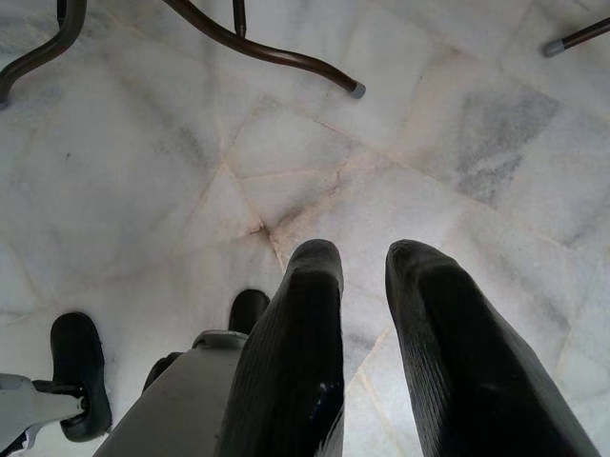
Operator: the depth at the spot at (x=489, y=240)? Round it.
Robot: About 0.69 m.
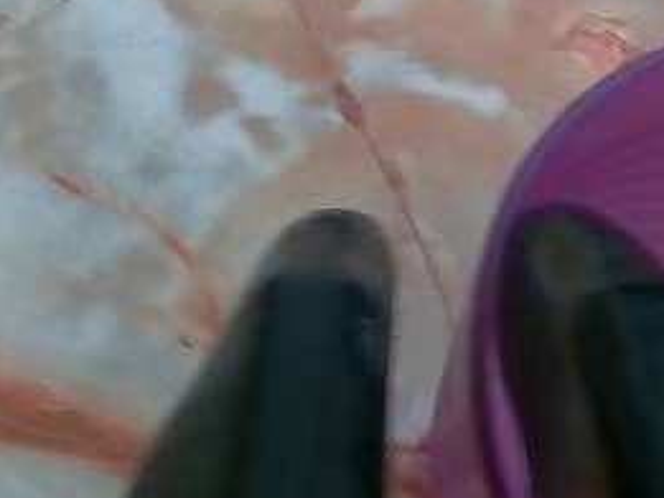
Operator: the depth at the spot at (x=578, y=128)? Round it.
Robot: About 0.12 m.
